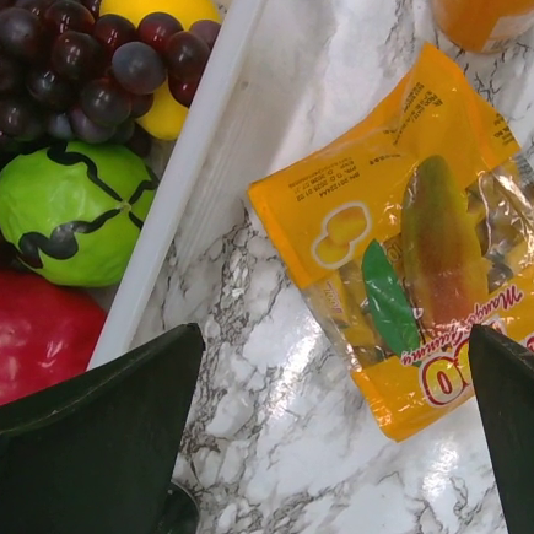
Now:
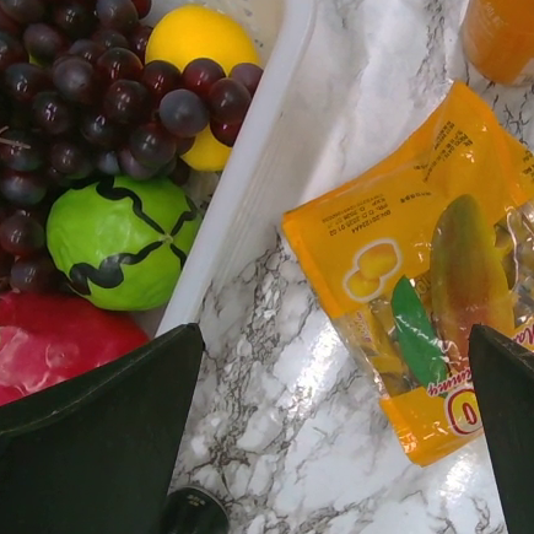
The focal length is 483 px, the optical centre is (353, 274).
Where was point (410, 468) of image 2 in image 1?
[386, 448]
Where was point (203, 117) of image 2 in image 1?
[160, 72]
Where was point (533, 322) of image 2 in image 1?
[507, 287]
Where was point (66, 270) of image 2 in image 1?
[15, 241]
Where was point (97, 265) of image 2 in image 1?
[49, 234]
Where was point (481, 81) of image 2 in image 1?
[451, 49]
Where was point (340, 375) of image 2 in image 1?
[312, 354]
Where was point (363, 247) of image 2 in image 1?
[332, 211]
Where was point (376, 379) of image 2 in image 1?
[348, 350]
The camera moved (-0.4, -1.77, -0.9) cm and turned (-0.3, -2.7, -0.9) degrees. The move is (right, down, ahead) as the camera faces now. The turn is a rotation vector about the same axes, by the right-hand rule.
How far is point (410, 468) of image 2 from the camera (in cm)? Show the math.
Match in image 1: (386, 448)
Lens distortion: small
Without the rotation = (386, 448) rotated by (0.3, 2.7, 0.9) degrees = (406, 447)
Disparity in y = 447 - 468 = -21 px
Pixels from centre = 447 - 274 = 173 px
Depth = (focal length × move down - pixels from centre × move ahead) / disparity = (483 × (-1.77) - 173 × (-0.9)) / (-21) = (-854.91 - (-155.7)) / (-21) = -699.21 / (-21) = 33.3 cm
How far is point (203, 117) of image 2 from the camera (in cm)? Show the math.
Match in image 1: (160, 72)
Lens distortion: small
Without the rotation = (160, 72) rotated by (0.3, 2.7, 0.9) degrees = (189, 70)
Disparity in y = 70 - 117 = -47 px
Pixels from centre = 70 - 274 = -204 px
Depth = (focal length × move down - pixels from centre × move ahead) / disparity = (483 × (-1.77) - (-204) × (-0.9)) / (-47) = (-854.91 - 183.6) / (-47) = -1038.51 / (-47) = 22.1 cm
